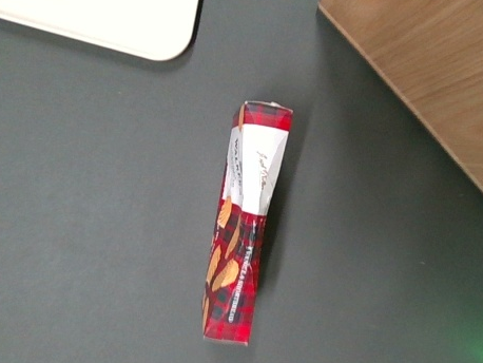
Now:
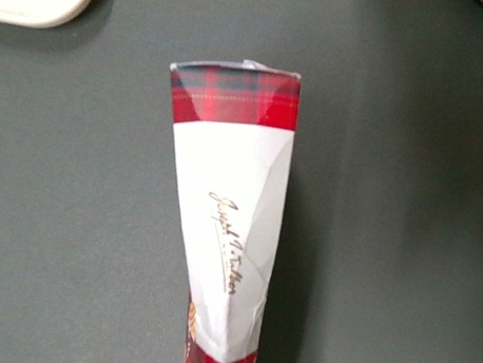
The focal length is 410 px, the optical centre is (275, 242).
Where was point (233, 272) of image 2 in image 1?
[263, 181]
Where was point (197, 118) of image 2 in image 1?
[253, 123]
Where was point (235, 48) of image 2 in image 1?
[254, 81]
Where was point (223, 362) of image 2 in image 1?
[256, 214]
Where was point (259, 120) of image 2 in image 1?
[276, 126]
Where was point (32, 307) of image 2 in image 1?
[133, 208]
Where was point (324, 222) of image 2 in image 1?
[292, 175]
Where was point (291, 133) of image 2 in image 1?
[287, 132]
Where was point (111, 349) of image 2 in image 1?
[173, 235]
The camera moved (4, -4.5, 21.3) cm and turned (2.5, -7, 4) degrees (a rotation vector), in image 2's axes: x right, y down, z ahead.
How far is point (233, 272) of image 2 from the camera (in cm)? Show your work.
Match in image 1: (263, 181)
Lens distortion: small
Corrected for the turn = (263, 181) rotated by (-2.5, 7, -4) degrees = (309, 198)
Parallax in x = 309 - 233 = 76 px
Pixels from centre = 309 - 275 = 34 px
Depth = (focal length · move right - pixels from centre · move ahead) / parallax = (410 · 4 - 34 · 21.3) / 76 = (1640 - 724.2) / 76 = 915.8 / 76 = 12.0 cm
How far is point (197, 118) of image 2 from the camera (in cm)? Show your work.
Match in image 1: (253, 123)
Lens distortion: small
Corrected for the turn = (253, 123) rotated by (-2.5, 7, -4) degrees = (296, 142)
Parallax in x = 296 - 197 = 99 px
Pixels from centre = 296 - 275 = 21 px
Depth = (focal length · move right - pixels from centre · move ahead) / parallax = (410 · 4 - 21 · 21.3) / 99 = (1640 - 447.3) / 99 = 1192.7 / 99 = 12.0 cm
